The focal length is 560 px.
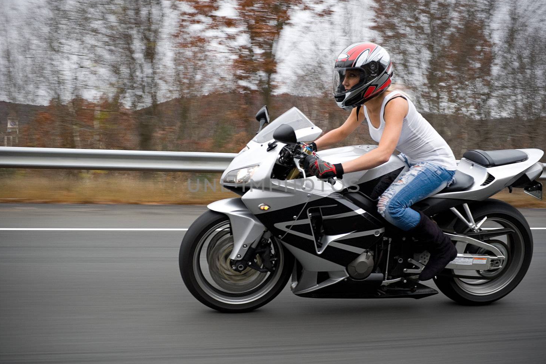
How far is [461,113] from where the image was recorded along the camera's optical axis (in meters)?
11.2

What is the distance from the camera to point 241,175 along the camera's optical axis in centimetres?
362

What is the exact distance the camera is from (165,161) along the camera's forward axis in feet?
26.7

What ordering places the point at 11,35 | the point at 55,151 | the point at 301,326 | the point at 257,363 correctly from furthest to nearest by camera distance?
the point at 11,35, the point at 55,151, the point at 301,326, the point at 257,363

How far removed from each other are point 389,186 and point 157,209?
4.33 metres

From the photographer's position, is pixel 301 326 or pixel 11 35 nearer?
pixel 301 326

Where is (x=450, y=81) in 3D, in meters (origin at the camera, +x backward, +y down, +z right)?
(-11.17, -1.99, 3.53)

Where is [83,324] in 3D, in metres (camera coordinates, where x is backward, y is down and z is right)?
(-3.56, 0.90, -1.20)

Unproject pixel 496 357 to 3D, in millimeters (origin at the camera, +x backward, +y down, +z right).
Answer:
(-3247, 1011, 1291)

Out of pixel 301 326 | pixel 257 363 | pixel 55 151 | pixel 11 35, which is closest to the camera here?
pixel 257 363

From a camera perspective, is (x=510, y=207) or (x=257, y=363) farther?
(x=510, y=207)

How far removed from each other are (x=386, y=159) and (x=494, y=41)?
9.04 metres

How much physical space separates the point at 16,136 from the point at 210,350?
776 centimetres

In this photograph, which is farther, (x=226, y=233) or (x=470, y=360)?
(x=226, y=233)

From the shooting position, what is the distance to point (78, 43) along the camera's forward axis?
1018cm

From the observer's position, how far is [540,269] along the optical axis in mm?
5239

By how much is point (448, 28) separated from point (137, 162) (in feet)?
22.3

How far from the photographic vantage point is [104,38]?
10.3 metres

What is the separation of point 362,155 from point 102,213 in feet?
14.5

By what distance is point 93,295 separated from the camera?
13.6 feet

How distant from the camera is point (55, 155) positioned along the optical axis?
7.82 metres

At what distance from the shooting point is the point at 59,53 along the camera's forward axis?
10165mm

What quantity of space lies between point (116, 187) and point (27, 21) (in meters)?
3.99
